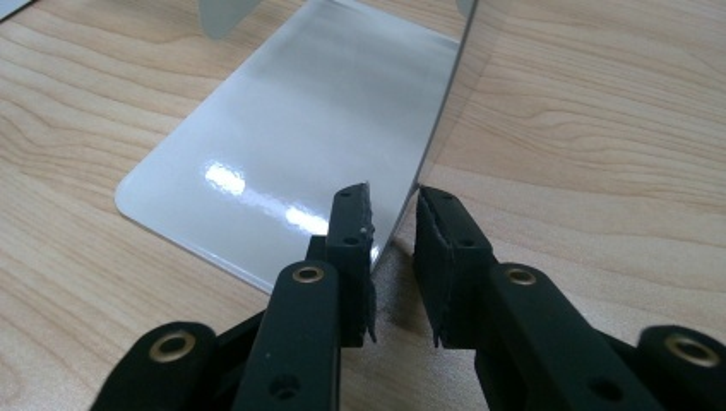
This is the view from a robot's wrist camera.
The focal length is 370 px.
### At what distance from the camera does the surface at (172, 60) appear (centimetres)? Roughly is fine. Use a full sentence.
The camera is separated from the surface at (172, 60) by 15 cm.

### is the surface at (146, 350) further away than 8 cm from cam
nope

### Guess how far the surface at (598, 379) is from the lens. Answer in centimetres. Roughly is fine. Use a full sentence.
In this image, the depth of the surface at (598, 379) is roughly 5 cm.

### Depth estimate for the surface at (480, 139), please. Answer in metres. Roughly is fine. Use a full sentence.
Seen from the camera, the surface at (480, 139) lies at a depth of 0.14 m.

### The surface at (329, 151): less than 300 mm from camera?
yep

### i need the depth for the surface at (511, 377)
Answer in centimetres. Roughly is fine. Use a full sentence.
Along the camera's viewing axis, the surface at (511, 377) is 6 cm out.

